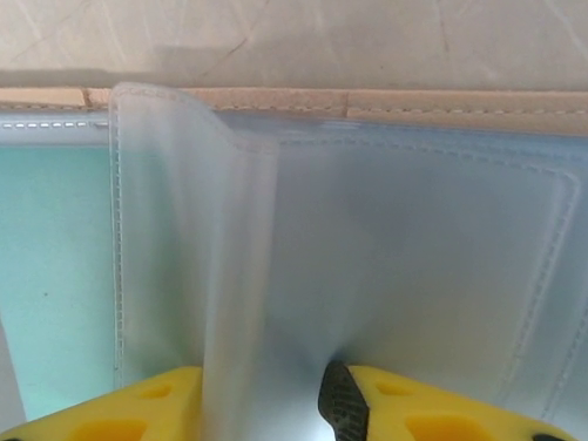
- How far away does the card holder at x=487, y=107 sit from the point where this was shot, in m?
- 0.076 m.
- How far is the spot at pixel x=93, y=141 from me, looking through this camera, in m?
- 0.079 m.
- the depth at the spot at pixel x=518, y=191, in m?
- 0.080 m.
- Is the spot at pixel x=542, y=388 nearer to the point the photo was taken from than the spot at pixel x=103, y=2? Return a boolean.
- False
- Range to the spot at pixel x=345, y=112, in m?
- 0.077 m.
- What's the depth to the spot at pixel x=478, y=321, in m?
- 0.089 m.
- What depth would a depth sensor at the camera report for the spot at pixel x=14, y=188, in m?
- 0.083 m.
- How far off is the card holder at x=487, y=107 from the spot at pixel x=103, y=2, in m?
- 0.065 m.
